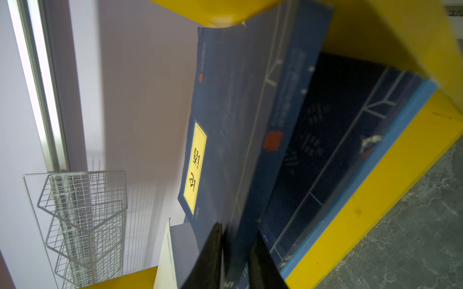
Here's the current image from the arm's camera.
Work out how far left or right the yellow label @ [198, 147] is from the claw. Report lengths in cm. Left 3.2 centimetres.
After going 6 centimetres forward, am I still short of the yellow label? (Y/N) Y.
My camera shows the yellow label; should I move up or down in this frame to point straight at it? Up.
